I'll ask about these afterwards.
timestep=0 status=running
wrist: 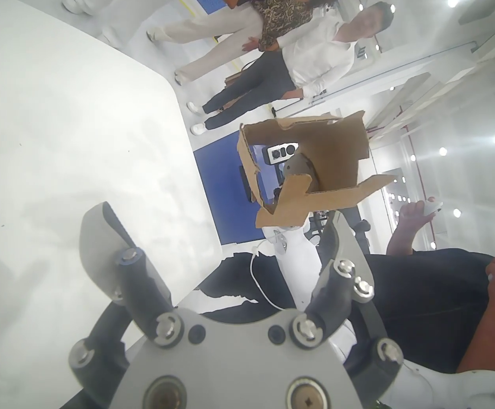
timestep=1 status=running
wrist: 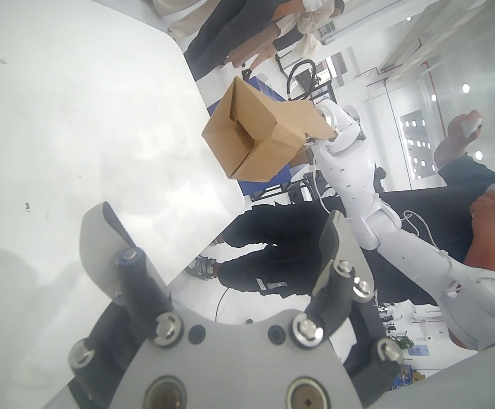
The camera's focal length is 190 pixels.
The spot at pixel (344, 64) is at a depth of 5.2 meters.
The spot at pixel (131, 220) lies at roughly 0.3 meters from the camera.
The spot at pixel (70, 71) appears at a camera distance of 0.3 meters.
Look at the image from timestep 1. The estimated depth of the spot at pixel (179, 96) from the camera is 0.5 meters.
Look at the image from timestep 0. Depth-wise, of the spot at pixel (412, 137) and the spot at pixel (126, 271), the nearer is the spot at pixel (126, 271).
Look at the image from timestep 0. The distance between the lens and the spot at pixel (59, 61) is 0.3 meters.
